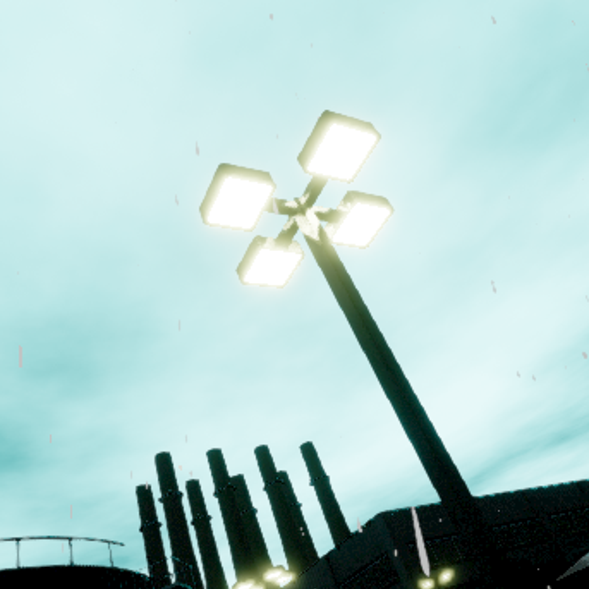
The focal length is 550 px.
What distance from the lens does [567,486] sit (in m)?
51.6

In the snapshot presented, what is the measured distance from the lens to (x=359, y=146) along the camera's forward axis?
20.4 feet

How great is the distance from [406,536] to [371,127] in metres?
38.3

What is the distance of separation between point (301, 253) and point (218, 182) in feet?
5.52

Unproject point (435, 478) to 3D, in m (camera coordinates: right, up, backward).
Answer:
(1.15, -1.52, -4.67)

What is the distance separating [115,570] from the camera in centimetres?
2129

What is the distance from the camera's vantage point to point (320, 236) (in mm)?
6362

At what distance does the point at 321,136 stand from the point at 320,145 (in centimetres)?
10

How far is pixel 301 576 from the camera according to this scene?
152 feet

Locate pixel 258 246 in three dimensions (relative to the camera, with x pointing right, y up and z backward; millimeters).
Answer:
(-479, 625, -6885)

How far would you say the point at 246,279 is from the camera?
23.7 ft

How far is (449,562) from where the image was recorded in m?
39.1

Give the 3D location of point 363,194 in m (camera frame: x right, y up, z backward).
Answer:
(0.83, 1.27, -7.04)

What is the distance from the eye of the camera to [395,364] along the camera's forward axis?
17.5 feet

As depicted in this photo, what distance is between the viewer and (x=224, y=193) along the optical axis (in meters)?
6.02
